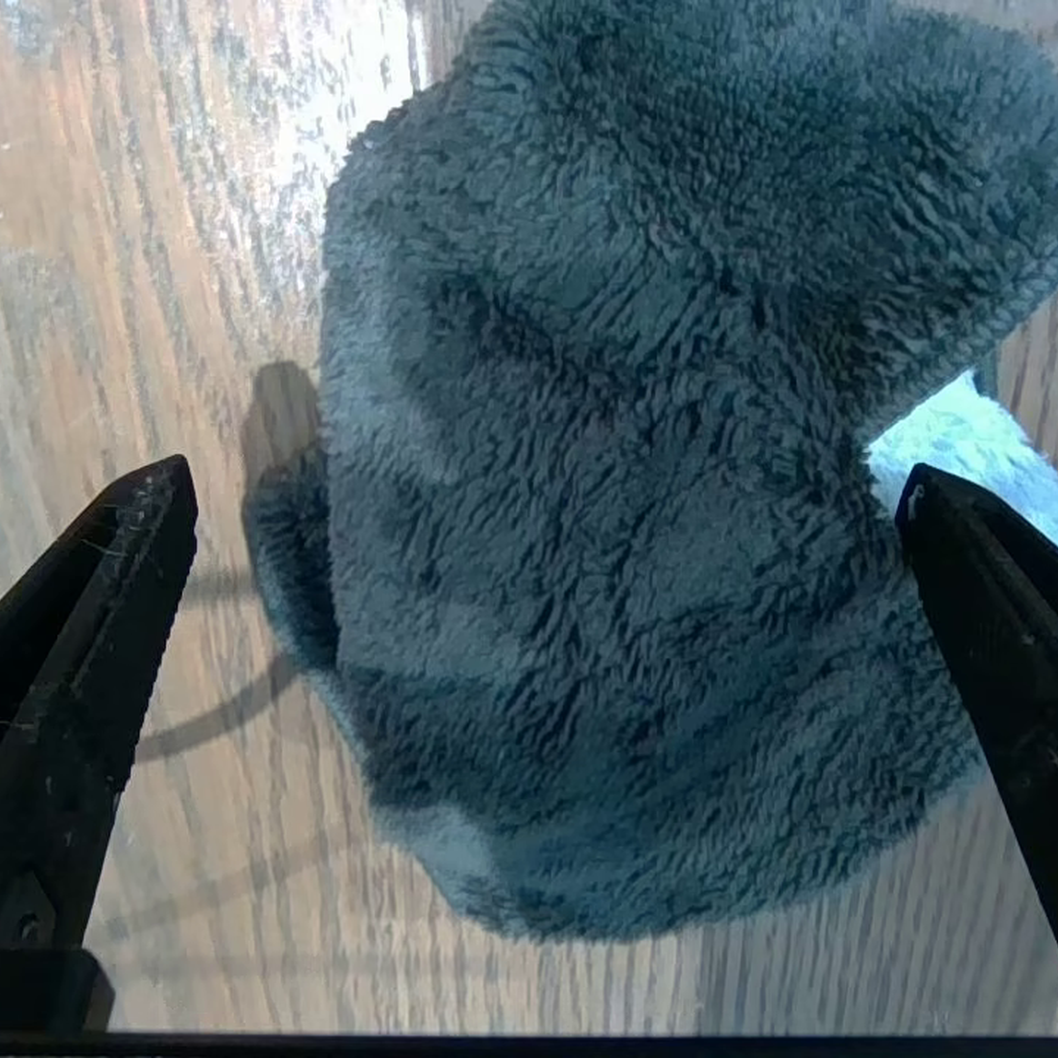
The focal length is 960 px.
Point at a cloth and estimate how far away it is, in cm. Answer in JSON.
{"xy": [647, 485], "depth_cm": 12.3}
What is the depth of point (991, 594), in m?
0.10
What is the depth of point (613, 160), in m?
0.11
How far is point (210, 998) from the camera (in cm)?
23.4
